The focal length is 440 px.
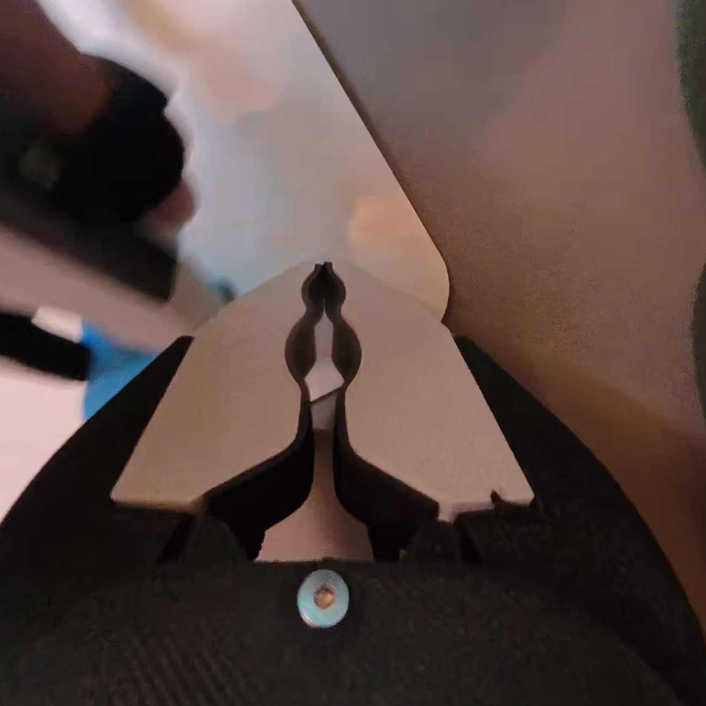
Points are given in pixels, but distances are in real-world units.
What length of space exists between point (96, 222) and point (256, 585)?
0.06 metres

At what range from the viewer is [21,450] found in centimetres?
18.3

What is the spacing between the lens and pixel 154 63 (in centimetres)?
16.1

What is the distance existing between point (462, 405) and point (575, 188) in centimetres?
8.6

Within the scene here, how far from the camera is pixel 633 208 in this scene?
12.5cm

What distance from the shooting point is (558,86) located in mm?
127

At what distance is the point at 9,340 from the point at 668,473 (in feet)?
0.61

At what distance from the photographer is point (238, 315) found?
10.1 centimetres

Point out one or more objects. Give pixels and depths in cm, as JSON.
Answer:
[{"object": "blue eraser", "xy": [111, 369], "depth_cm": 14.5}, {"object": "grey table", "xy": [483, 0], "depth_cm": 13.1}, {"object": "white whiteboard", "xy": [233, 91], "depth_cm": 15.3}]

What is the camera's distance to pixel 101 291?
8.2 centimetres

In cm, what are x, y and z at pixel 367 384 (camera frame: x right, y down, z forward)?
(0.2, 0.5, 8.6)

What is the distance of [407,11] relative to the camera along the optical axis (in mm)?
137

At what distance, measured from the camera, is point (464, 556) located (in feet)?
0.21

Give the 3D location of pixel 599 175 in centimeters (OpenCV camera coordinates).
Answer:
(7.1, -5.3, 12.6)
